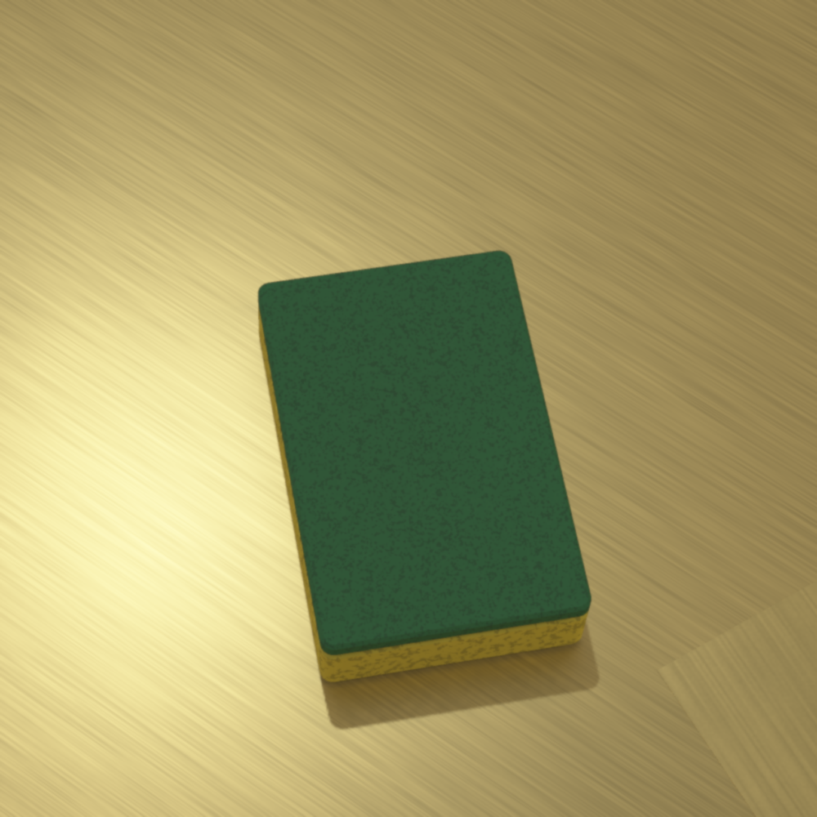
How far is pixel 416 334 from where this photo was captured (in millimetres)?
698

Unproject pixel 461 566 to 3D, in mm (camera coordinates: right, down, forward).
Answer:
(14, 42, 665)

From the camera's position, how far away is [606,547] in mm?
699

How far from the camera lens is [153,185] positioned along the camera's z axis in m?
0.748

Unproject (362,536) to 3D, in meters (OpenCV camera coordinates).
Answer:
(-0.012, 0.035, 0.668)

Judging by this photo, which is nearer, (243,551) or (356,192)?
(243,551)

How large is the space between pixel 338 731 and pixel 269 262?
14.9 cm

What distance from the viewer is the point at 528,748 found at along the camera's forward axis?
2.200 ft

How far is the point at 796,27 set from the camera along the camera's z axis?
78.4 cm

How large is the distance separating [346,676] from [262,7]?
22.8 centimetres

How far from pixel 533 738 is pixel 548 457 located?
77 millimetres

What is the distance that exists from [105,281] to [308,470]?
0.326 ft

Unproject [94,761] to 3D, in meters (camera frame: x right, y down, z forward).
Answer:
(-0.084, 0.095, 0.664)

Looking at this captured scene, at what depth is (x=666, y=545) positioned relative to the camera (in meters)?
0.700

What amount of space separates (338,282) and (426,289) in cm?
2.5

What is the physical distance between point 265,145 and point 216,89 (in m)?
0.026

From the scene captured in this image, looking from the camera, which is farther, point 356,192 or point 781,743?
point 356,192

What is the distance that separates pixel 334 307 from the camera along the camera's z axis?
2.298ft

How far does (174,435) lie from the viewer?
27.94 inches

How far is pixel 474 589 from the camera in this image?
0.663m
